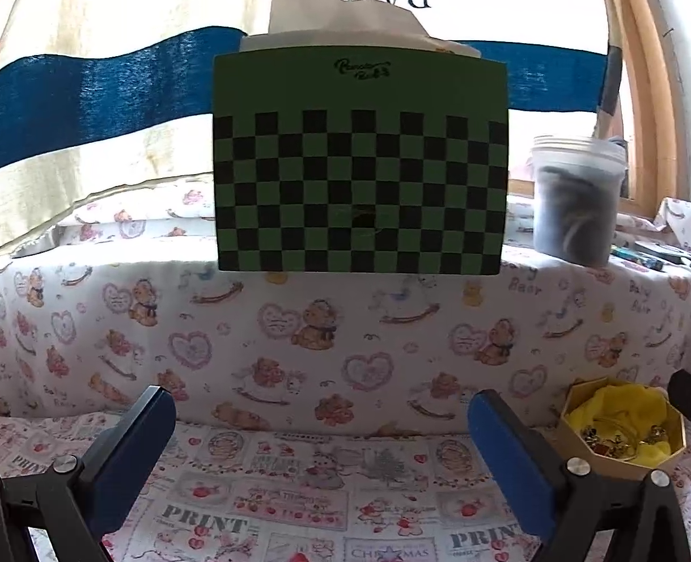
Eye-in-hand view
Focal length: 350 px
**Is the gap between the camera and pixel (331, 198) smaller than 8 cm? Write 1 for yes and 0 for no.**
0

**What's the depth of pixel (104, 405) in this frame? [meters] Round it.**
0.25 m.

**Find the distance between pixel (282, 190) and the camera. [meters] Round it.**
The depth is 0.18 m.

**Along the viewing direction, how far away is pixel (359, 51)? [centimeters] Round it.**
Roughly 16 cm from the viewpoint.

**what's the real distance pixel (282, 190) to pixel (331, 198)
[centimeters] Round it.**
Somewhere around 3 cm.

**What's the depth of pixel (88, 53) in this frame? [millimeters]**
About 148 mm.

